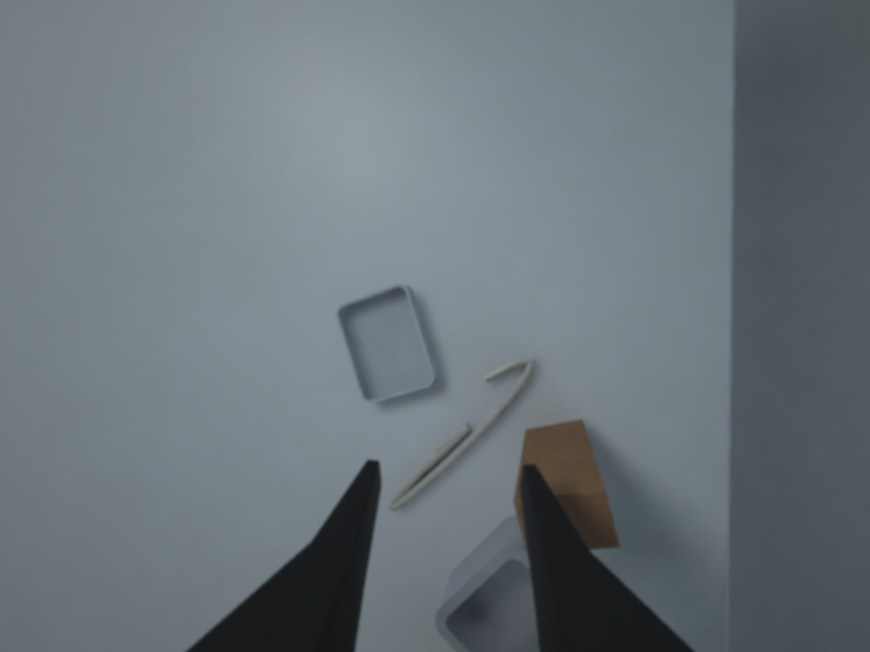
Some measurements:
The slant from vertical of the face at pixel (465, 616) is 0 degrees.
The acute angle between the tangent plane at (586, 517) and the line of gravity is 90 degrees.
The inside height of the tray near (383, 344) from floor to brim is 9 millimetres.
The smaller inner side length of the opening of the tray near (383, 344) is 50 millimetres.
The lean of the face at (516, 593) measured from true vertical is 90 degrees.
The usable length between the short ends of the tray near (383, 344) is 65 millimetres.
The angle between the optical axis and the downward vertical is 16 degrees.
